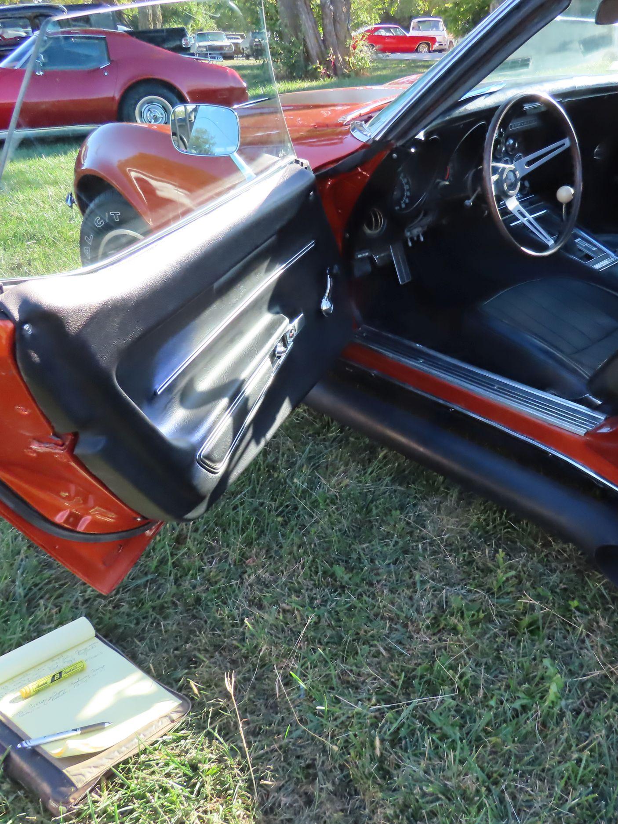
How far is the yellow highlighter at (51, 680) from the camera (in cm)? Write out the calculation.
Opposite edges: (18, 695), (85, 662)
Real span parallel to the image plane ≈ 20.1 cm
Apparent span = √((85 - 18)² + (695 - 662)²) = 75 px
Focal length ≈ 680 px
Distance from the camera = focal length × real span / apparent span = 680 × 20.1 / 75 = 182.2 cm
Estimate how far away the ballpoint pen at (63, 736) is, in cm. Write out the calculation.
Opposite edges: (17, 747), (110, 722)
Real span parallel to the image plane ≈ 23.6 cm
Apparent span = √((110 - 17)² + (747 - 722)²) = 96 px
Distance from the camera = focal length × real span / apparent span = 680 × 23.6 / 96 = 167.2 cm
